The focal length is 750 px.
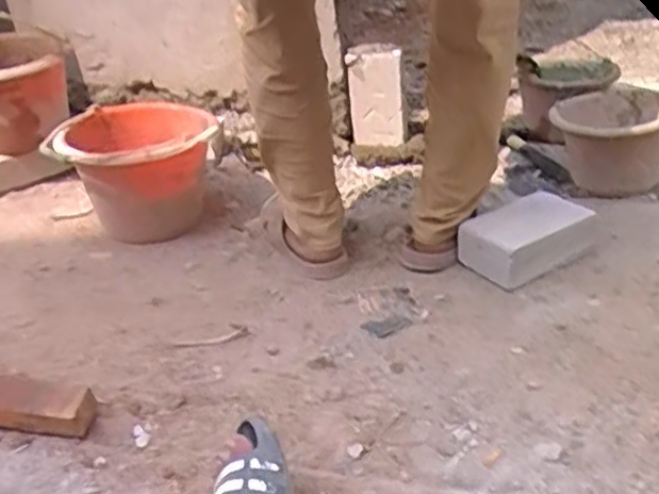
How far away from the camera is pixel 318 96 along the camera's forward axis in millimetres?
1129

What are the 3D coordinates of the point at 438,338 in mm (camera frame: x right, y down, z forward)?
(161, 135, 1105)

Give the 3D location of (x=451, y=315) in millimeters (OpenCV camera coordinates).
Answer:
(190, 107, 1154)

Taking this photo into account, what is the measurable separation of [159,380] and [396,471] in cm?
35.7

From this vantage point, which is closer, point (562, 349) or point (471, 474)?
point (471, 474)

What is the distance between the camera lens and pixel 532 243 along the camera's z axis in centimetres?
118.8

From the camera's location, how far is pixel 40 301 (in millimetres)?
1249

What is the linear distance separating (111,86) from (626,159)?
1.261m

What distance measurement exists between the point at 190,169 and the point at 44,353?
1.473 ft

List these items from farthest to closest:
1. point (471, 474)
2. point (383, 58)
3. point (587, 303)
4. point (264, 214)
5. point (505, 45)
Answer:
point (383, 58)
point (264, 214)
point (587, 303)
point (505, 45)
point (471, 474)

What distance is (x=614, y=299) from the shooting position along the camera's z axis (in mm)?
1160

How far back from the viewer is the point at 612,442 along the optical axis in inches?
35.30

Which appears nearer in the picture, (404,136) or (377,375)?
(377,375)

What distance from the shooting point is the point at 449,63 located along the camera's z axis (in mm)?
1030

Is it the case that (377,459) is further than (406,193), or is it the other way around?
(406,193)

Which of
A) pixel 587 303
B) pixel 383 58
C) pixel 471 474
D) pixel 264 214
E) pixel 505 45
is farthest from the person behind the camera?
pixel 383 58

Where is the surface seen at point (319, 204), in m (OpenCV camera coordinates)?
(-0.016, -0.070, 1.236)

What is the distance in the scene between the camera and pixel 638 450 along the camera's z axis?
881 mm

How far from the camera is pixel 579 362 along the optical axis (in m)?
1.027

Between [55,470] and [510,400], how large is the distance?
1.873 ft

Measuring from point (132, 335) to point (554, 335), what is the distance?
0.627 metres

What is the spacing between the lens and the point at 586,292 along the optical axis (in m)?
1.184

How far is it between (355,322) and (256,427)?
37.3cm
